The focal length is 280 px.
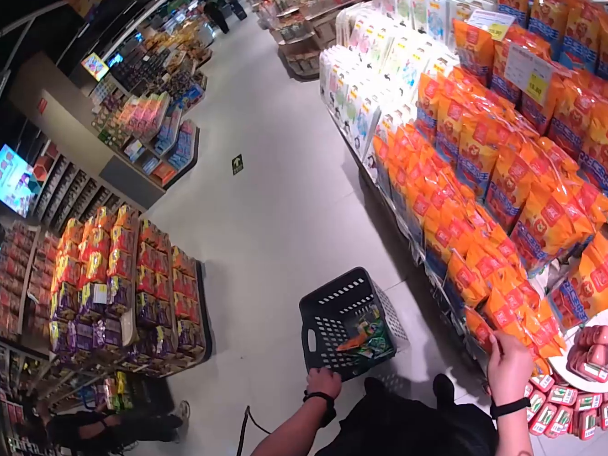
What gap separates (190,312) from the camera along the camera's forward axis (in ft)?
6.567

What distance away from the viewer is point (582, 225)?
34.8 cm

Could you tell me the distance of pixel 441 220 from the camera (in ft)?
2.177

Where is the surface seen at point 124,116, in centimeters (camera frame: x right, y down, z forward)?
(-231.8, -137.1, 280.5)

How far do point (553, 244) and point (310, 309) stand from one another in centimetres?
113.8

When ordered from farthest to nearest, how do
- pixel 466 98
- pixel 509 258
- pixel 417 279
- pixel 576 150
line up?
pixel 417 279 > pixel 466 98 > pixel 509 258 > pixel 576 150

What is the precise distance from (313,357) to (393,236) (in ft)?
3.416

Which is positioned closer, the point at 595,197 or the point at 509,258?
the point at 595,197

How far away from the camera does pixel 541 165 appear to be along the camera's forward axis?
17.22 inches

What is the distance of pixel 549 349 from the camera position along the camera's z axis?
38.5cm

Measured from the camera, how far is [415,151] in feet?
2.615

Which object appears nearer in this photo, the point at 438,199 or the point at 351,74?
the point at 438,199

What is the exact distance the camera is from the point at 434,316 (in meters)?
1.385

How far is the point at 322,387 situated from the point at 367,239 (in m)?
1.378

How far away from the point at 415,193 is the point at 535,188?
343 mm

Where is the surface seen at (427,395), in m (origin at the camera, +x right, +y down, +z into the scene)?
(0.658, 0.959, 1.276)

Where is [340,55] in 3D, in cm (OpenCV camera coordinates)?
(14.7, -85.4, 120.1)

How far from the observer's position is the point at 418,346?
1406mm

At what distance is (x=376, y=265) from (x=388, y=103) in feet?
3.751

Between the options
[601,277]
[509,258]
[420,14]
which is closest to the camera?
[601,277]

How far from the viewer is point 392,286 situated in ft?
5.467

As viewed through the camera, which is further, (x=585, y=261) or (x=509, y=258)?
(x=509, y=258)

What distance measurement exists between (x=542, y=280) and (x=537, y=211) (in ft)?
0.715
